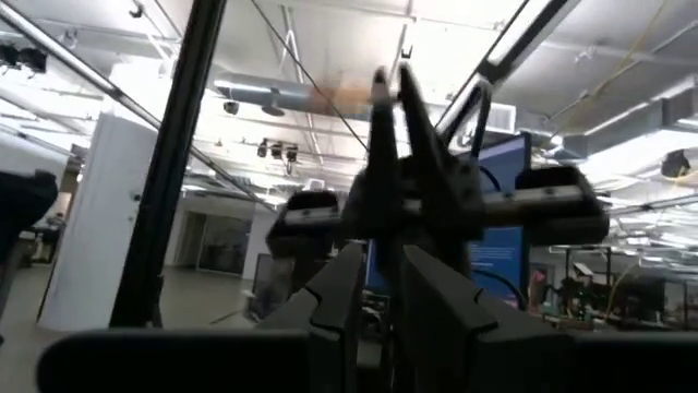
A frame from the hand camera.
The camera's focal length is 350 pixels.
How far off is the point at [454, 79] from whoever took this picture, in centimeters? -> 320
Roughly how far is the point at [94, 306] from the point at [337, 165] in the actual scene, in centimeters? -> 326
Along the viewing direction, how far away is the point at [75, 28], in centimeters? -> 323
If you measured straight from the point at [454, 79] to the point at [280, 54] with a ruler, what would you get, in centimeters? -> 159
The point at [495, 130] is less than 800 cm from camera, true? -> yes
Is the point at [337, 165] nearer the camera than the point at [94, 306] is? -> no
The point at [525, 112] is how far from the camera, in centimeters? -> 355
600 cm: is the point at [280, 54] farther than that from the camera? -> no
